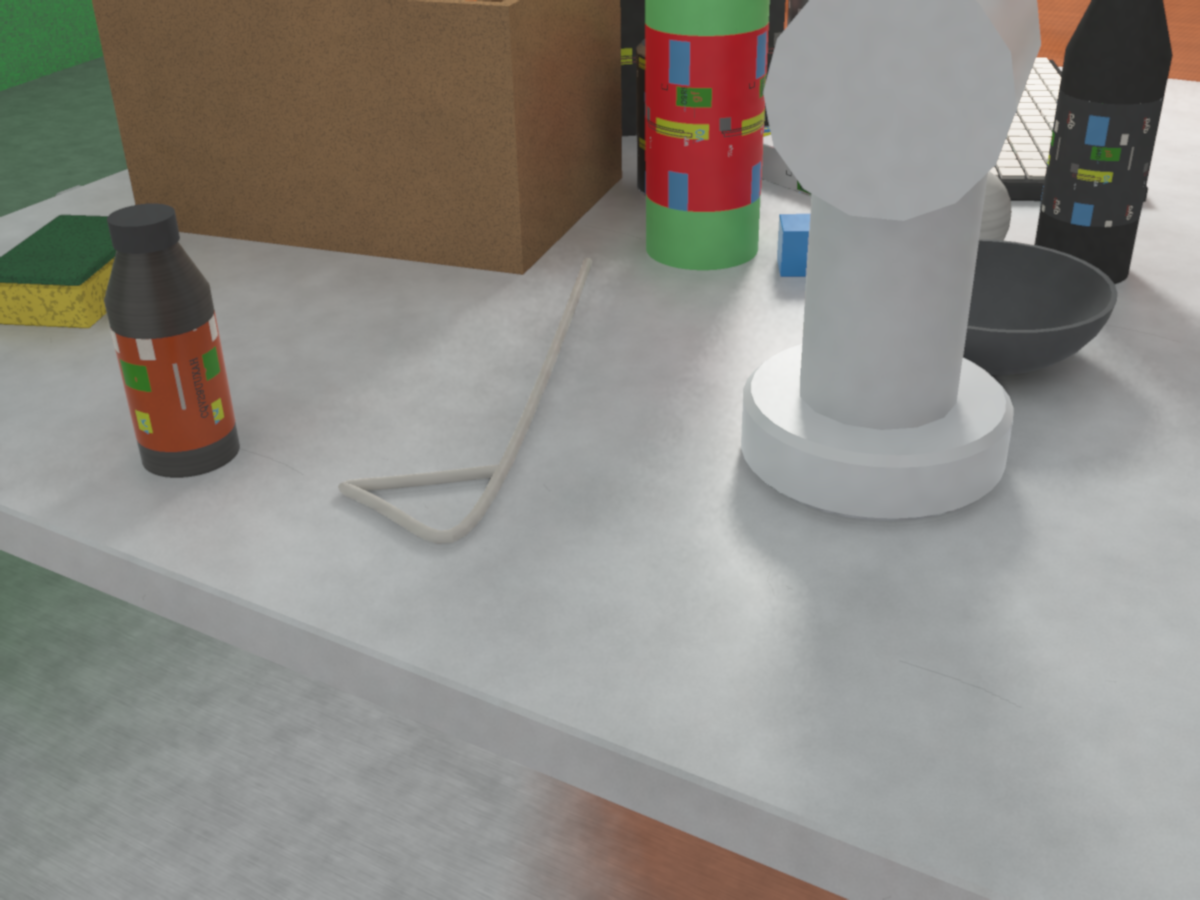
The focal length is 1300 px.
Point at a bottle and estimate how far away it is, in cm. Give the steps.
Pixel: (168, 347)
Opposite edges: (136, 205), (198, 475)
Span in the image = sqrt((198 - 136)^2 + (475 - 205)^2) = 277 px
Real span ≈ 13.3 cm
Depth = focal length * real span / span in the image = 1300 * 13.3 / 277 = 62.4 cm
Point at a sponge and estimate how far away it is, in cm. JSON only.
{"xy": [58, 274], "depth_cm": 77.7}
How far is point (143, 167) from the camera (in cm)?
91.2
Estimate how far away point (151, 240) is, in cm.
58.9
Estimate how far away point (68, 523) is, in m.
0.607
